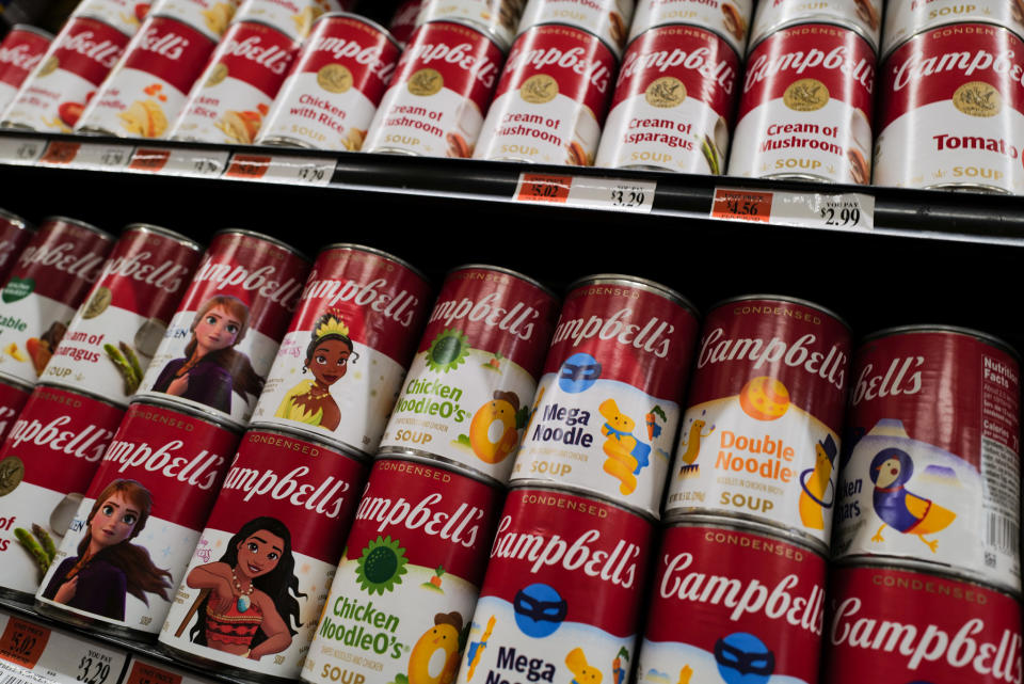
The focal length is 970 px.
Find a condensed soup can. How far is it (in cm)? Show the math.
Location: (765, 416)
Edge pixels: (750, 519), (782, 297)
Apparent size = sqrt((782 - 750)**2 + (519 - 297)**2) = 224 px
Real size ~ 10.0 cm
Distance = focal length * real size / apparent size = 970 * 10.0 / 224 = 43.3 cm
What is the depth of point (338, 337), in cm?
49.7
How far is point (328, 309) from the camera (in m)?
0.504
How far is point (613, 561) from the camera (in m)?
0.419
